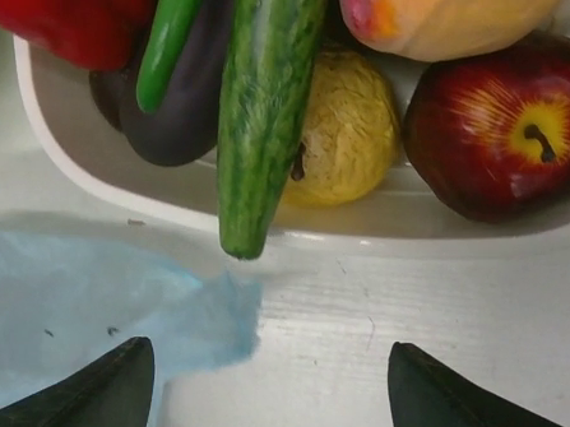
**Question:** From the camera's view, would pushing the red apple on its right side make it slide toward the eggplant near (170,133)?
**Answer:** yes

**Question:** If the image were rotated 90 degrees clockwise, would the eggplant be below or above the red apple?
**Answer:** above

